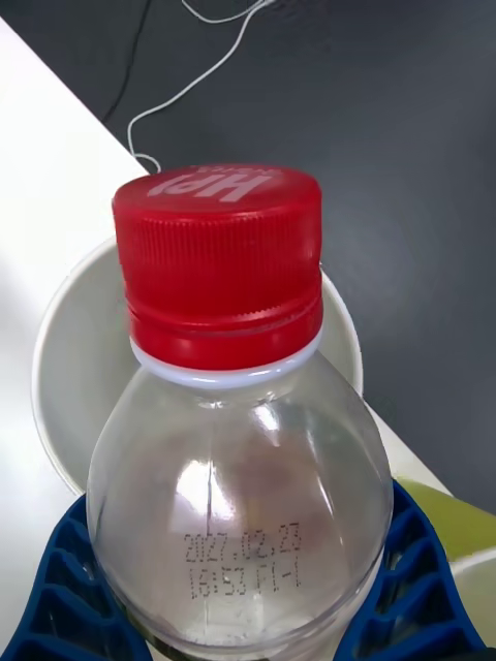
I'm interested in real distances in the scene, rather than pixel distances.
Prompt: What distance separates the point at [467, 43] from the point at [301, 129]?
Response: about 0.61 metres

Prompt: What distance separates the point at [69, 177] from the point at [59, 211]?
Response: about 0.05 metres

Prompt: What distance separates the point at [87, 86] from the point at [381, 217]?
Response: about 1.04 metres

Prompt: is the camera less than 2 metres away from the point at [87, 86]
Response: yes

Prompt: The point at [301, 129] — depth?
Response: about 1.29 metres

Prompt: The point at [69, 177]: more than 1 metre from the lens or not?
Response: no

